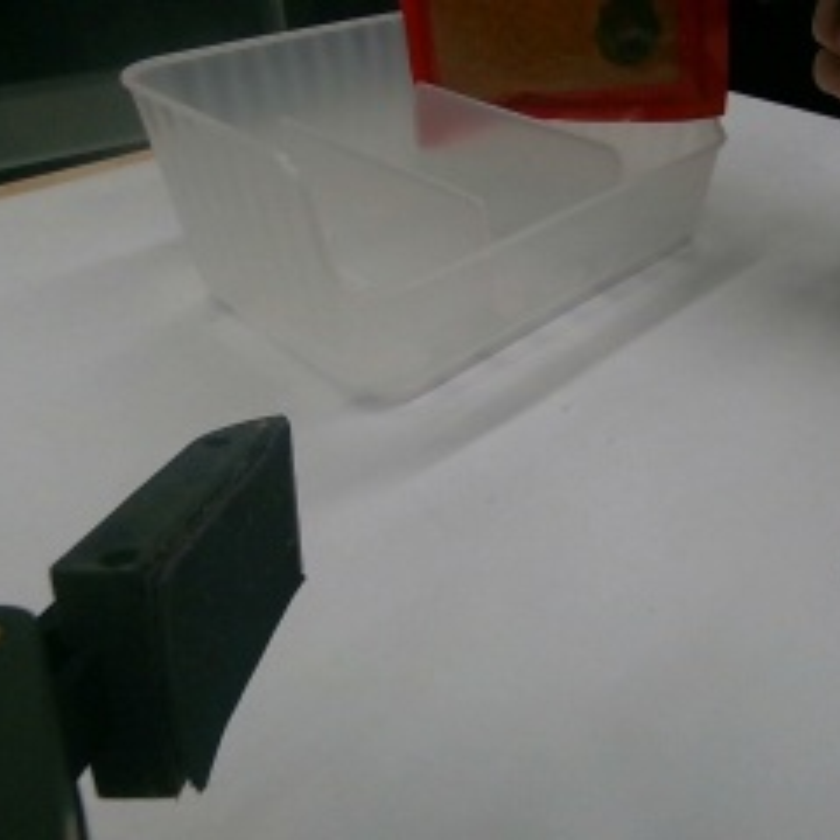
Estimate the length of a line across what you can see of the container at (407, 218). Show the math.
Physical size ≈ 19.1 cm
Opposite edges: (147, 129), (612, 282)
Apparent size = sqrt((612 - 147)^2 + (282 - 129)^2) = 490 px
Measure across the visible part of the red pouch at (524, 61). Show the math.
Physical size ≈ 14.5 cm
Opposite edges: (411, 61), (726, 61)
Apparent size = 726 - 411 = 315 px
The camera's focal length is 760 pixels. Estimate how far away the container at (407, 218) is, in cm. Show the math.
Distance from the camera = focal length * physical size / apparent size = 760 * 19.1 / 490 = 29.6 cm
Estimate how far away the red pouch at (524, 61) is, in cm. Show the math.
Distance from the camera = focal length * physical size / apparent size = 760 * 14.5 / 315 = 35.0 cm
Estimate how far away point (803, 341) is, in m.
0.32
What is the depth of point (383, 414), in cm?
27.0
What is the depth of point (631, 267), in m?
0.35
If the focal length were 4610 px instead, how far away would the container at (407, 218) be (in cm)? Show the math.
Distance from the camera = focal length * physical size / apparent size = 4610 * 19.1 / 490 = 179.7 cm
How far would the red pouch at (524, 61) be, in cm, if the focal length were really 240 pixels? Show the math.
Distance from the camera = focal length * physical size / apparent size = 240 * 14.5 / 315 = 11.0 cm
